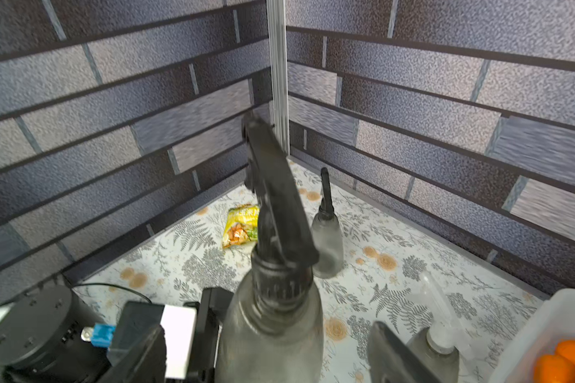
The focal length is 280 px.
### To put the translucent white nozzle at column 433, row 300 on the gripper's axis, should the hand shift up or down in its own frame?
down

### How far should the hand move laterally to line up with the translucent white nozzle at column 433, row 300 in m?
right: 0.209 meters

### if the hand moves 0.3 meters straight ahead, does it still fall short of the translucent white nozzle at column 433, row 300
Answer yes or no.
no

